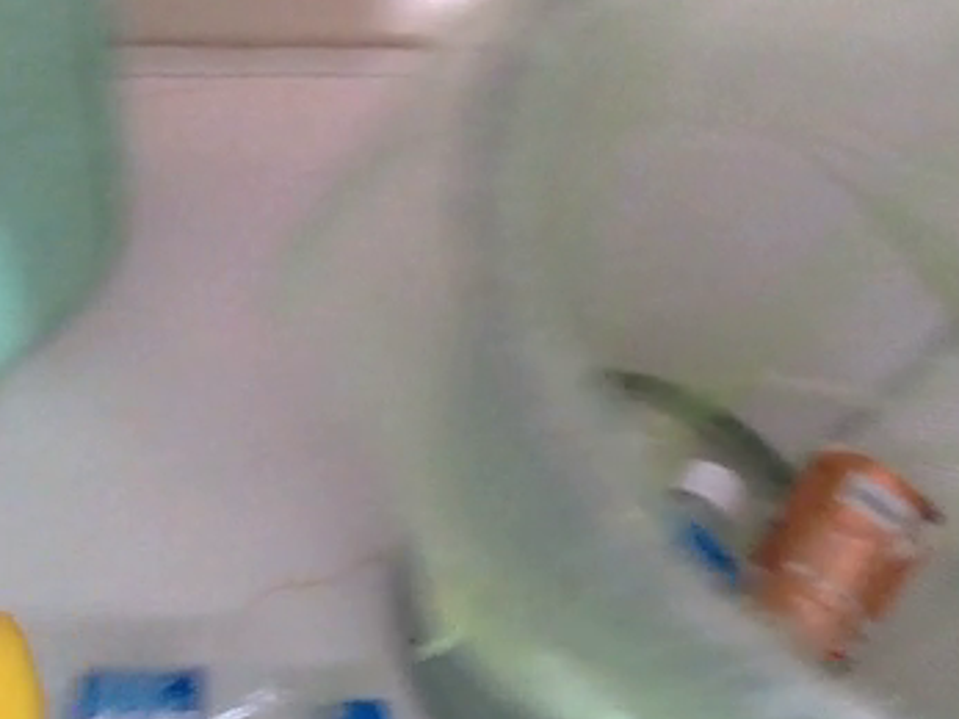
Query: gripper left or right of the bin at pixel (891, 291)? Format: JSON
Result: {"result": "left"}
Query: Holding the camera still, in which sideways direction must the orange-labelled bottle at pixel (844, 546) be moved to be centred in the image? Format: JSON
Result: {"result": "left"}
Query: Which way, up or down in the image, would the bin at pixel (891, 291) have to slide to end up at the orange-labelled bottle at pixel (844, 546)? Format: JSON
Result: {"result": "down"}
